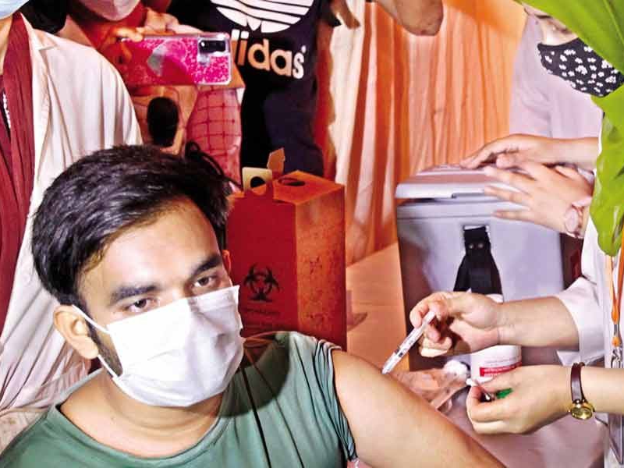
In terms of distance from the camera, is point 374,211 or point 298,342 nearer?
point 298,342

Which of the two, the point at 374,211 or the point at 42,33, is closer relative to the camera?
the point at 42,33

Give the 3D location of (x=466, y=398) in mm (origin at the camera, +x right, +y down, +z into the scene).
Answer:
(409, 438, 2495)

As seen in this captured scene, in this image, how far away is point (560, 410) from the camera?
189 cm

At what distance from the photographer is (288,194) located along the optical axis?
2368 mm

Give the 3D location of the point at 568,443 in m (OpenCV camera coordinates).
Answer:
(0.66, 0.54, 2.43)

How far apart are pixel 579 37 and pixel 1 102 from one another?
1.22 m

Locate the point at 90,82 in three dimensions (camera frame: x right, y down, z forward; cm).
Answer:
(-50, -34, 213)

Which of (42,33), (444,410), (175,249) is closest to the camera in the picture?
(175,249)

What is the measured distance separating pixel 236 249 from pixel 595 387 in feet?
3.16

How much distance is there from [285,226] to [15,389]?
0.74 meters

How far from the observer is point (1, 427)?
1.97m

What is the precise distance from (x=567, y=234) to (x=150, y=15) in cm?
118

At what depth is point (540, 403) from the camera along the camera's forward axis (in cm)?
189

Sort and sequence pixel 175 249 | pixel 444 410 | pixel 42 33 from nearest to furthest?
pixel 175 249
pixel 42 33
pixel 444 410

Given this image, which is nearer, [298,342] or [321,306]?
[298,342]

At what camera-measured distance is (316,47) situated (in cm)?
237

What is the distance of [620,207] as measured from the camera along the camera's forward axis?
203 cm

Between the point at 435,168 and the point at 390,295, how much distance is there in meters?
0.36

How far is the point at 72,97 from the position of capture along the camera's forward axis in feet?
6.85

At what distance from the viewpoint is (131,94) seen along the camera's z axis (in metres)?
2.23

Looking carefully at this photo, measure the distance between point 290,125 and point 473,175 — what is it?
19.6 inches

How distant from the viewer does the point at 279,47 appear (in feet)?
7.68
